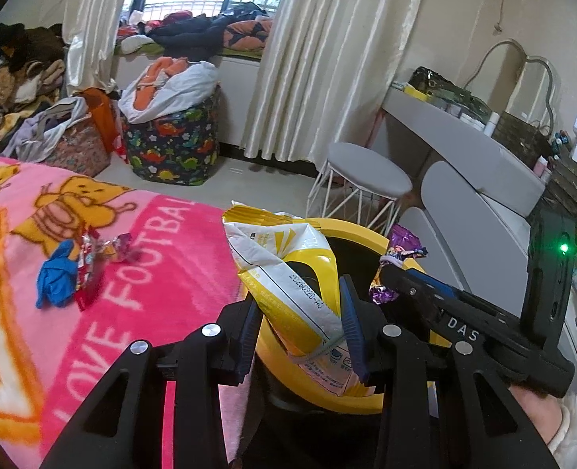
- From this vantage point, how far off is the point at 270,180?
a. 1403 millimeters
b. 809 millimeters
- a
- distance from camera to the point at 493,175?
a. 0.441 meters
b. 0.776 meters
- a
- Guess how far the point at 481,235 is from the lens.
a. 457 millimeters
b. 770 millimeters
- a
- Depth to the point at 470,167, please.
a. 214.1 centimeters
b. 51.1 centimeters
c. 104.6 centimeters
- b
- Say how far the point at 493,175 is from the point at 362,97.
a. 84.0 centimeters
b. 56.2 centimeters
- a
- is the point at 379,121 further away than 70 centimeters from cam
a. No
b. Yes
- b
